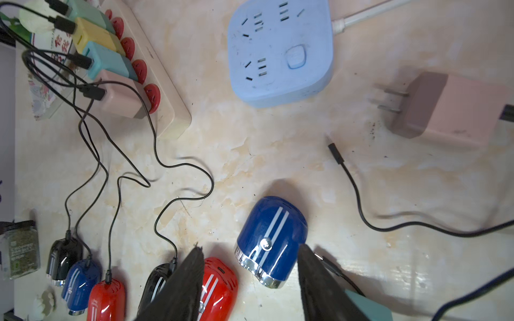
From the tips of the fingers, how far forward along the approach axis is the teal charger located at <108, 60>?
approximately 16.8 cm

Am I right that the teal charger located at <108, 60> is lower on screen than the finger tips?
no

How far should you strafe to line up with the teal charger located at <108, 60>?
left 16.7 cm

